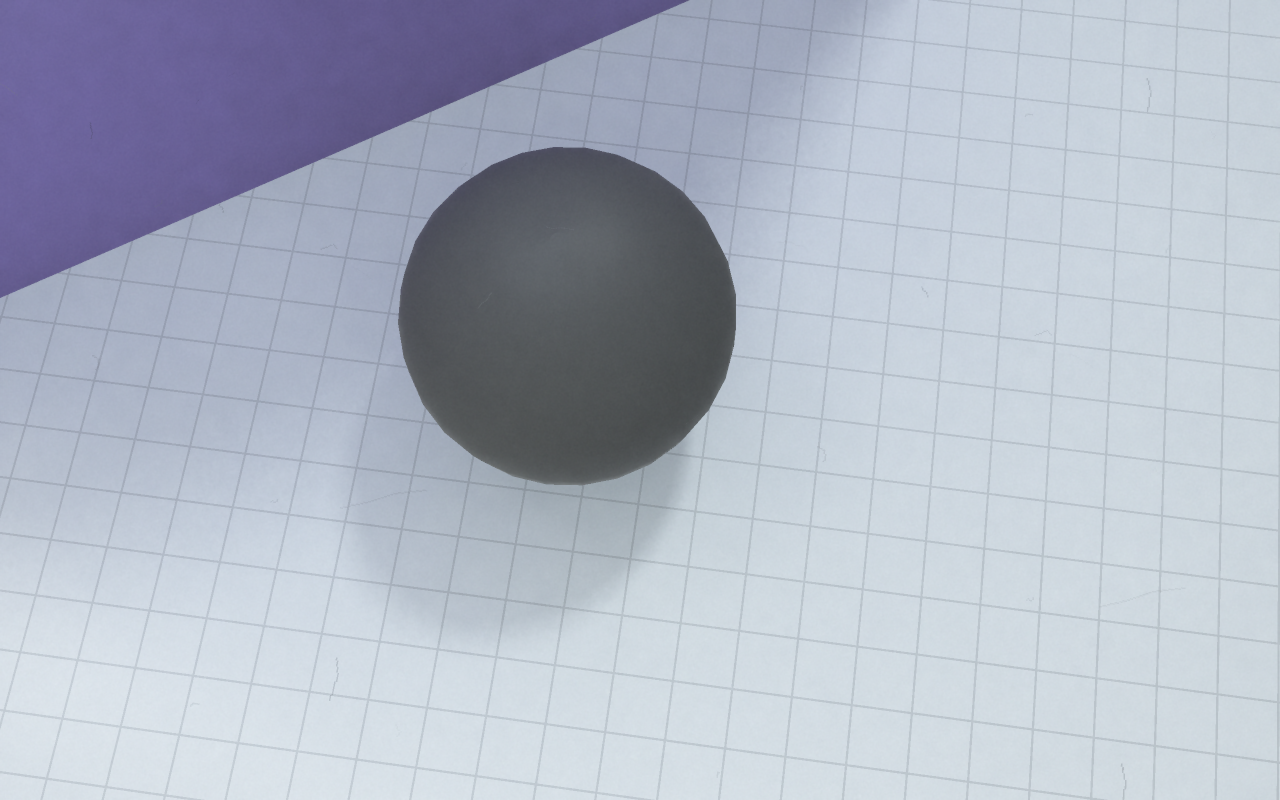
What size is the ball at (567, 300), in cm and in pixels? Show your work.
True span ≈ 6.4 cm
Opposite edges: (567, 147), (567, 484)
Apparent span = 484 − 147 = 337 px
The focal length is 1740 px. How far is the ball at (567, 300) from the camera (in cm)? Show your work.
Depth = focal length × true span / apparent span = 1740 × 6.4 / 337 = 33.0 cm
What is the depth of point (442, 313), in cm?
32.0
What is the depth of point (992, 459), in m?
0.369
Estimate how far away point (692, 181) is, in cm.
39.4
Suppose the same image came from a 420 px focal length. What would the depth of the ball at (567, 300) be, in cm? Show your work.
Depth = focal length × true span / apparent span = 420 × 6.4 / 337 = 8.0 cm
